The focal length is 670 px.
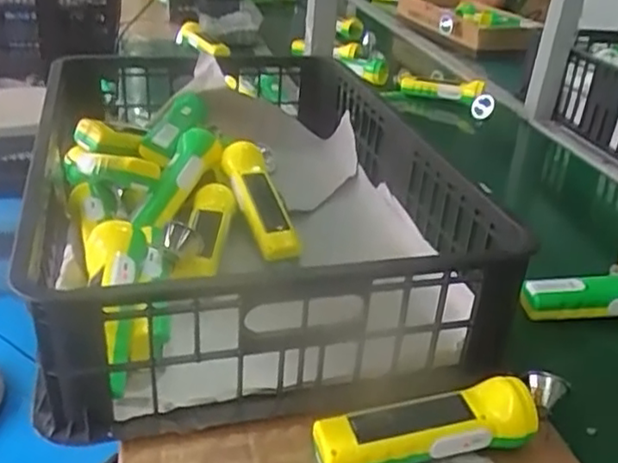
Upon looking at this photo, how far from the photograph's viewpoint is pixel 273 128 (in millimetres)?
956

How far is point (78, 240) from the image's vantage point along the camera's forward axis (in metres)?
0.68

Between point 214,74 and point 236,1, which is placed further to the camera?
point 236,1

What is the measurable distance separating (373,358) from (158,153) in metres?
0.36

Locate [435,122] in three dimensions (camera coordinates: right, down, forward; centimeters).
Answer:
(26.7, -22.9, 140.1)

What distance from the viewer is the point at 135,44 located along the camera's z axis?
1.66m

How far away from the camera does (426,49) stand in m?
1.64

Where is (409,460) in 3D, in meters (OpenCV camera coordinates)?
(0.072, 0.164, 0.478)

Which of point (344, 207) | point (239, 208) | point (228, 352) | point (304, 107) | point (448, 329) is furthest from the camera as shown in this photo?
point (304, 107)

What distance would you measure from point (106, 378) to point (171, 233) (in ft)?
0.59

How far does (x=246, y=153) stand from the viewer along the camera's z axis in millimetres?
757

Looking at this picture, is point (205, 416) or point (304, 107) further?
point (304, 107)

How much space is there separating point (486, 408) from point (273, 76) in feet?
2.12

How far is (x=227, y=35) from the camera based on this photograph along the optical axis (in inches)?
62.30

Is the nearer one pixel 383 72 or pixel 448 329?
pixel 448 329

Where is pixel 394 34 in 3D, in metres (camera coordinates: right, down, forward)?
(0.237, -0.546, 1.844)

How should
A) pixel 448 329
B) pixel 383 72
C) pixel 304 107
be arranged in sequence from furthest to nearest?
pixel 383 72 > pixel 304 107 > pixel 448 329

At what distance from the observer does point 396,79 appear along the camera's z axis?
4.249ft

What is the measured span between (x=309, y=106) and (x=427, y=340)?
1.679ft

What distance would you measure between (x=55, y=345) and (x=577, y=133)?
104.5 cm

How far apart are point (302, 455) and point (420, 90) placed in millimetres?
945

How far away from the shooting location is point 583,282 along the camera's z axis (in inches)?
27.21

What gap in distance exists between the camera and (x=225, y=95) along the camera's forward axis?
3.012ft
